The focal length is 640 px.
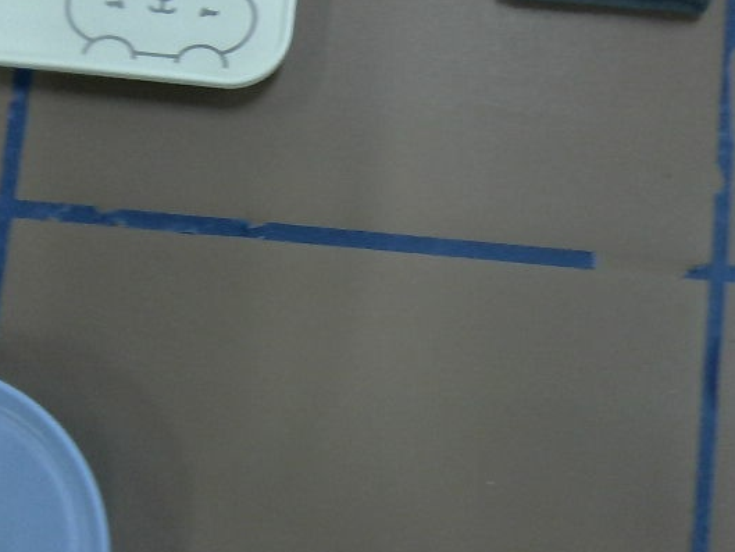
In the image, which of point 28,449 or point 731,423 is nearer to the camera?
point 28,449

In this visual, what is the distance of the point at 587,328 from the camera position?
0.362 m

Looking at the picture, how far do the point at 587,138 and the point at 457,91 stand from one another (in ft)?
0.260

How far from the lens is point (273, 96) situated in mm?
363

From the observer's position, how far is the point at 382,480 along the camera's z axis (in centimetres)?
35.3

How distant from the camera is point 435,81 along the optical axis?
1.206ft

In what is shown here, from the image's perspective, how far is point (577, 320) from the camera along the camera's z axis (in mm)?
362

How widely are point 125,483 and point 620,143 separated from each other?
33.4 centimetres

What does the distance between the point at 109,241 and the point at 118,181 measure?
3.4 cm

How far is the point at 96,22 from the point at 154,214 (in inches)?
4.42

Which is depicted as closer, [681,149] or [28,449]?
[28,449]

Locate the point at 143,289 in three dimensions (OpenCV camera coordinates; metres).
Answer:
(-0.123, 0.008, 0.354)

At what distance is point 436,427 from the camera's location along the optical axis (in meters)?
0.356

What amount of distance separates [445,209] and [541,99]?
85 millimetres

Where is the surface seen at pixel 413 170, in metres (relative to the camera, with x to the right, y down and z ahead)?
(0.026, -0.060, 0.364)

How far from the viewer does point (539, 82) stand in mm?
369

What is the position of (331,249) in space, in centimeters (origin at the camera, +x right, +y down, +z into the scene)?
(-2.0, -1.5, 35.9)

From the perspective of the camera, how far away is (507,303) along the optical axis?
1.185 ft

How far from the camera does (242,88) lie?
1.191 ft

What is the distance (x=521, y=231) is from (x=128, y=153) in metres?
0.225
